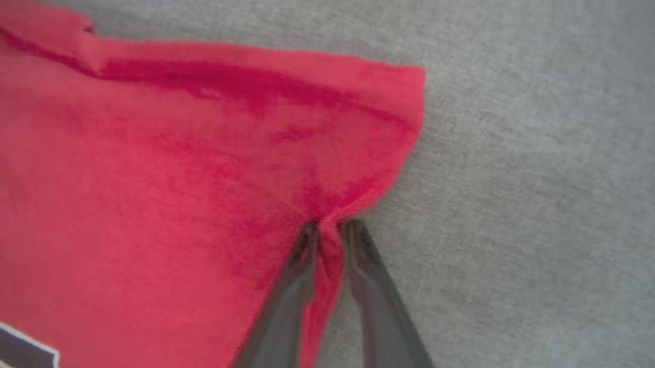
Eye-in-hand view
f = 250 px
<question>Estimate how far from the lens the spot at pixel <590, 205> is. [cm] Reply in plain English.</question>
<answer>About 9.5 cm.</answer>
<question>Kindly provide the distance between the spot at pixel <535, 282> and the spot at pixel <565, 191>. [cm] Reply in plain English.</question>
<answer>~3.7 cm</answer>
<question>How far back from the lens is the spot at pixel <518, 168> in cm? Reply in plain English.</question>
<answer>I'd say 9.4 cm.</answer>
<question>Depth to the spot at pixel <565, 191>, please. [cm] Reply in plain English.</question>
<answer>Maybe 9.5 cm.</answer>
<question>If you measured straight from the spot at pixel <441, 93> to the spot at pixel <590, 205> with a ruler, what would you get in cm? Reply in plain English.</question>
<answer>Estimated: 7.2 cm.</answer>
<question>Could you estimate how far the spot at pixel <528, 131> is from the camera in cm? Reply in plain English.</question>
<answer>Depth: 9.4 cm.</answer>
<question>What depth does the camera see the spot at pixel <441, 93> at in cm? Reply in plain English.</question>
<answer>Close to 9.4 cm.</answer>
